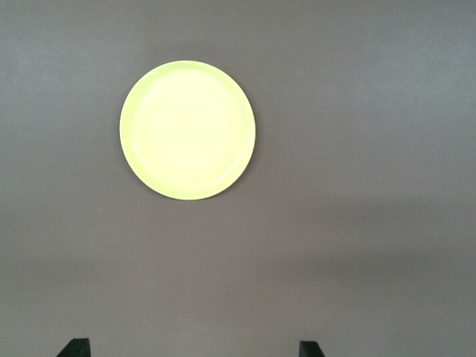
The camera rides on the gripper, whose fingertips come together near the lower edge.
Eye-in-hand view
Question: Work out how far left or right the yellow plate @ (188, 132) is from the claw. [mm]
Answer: 33 mm left.

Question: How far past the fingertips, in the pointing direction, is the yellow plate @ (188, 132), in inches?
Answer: Roughly 13.9 in.

